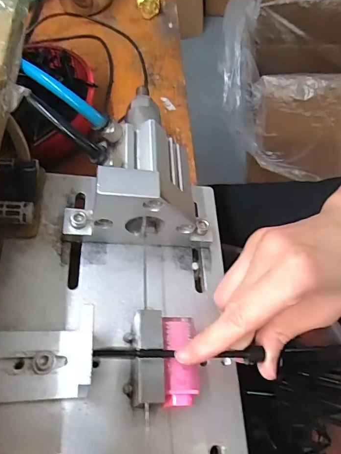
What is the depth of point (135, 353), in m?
0.21
